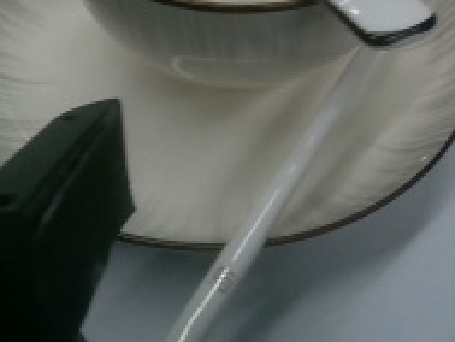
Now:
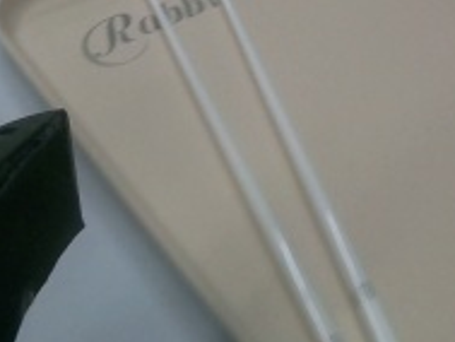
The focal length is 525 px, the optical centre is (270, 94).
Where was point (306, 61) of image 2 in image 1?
out of view
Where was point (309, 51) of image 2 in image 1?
out of view
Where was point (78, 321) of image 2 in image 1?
out of view
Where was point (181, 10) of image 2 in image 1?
out of view
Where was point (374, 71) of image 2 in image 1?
out of view
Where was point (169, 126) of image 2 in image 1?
out of view
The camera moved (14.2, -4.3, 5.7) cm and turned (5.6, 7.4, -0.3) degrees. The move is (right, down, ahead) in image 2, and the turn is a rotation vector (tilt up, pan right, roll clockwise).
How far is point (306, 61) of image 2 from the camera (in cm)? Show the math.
Match in image 1: out of view, so can't triangulate
Depth by eye ~ 25.5 cm
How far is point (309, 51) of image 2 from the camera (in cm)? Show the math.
Match in image 1: out of view, so can't triangulate
Depth by eye ~ 26.1 cm
